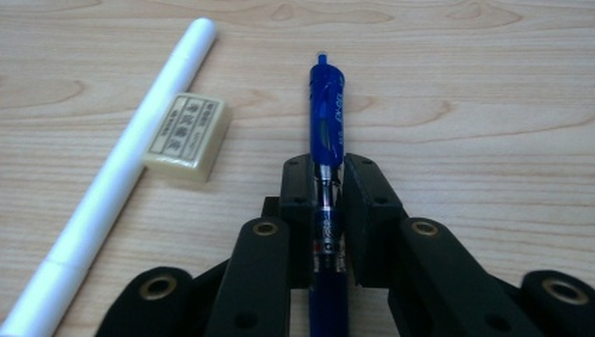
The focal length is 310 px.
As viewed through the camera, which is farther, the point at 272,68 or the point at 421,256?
the point at 272,68

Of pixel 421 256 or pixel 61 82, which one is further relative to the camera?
pixel 61 82

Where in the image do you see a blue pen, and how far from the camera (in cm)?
(327, 132), 9.9 cm

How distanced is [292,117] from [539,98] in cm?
10.9

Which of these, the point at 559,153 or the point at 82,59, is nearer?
the point at 559,153

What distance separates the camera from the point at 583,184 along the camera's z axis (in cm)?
11.4

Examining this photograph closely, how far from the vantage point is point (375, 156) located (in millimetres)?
122

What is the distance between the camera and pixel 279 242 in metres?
0.07

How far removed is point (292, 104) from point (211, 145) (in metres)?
0.04

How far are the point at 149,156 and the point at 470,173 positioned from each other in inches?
4.74

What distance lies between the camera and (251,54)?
0.490ft

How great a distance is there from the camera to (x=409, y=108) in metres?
0.13

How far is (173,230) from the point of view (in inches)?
4.29

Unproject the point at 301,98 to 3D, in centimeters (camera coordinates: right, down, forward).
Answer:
(0.2, -3.1, 13.6)

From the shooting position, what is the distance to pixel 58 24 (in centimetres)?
16.4

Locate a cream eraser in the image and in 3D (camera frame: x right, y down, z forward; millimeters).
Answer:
[187, 135], at (-41, -12, 113)

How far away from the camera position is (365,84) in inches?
5.46

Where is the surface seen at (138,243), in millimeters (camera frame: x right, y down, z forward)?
(-56, 27, 107)

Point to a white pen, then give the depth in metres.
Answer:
(118, 169), 0.109 metres

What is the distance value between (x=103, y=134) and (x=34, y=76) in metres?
0.06
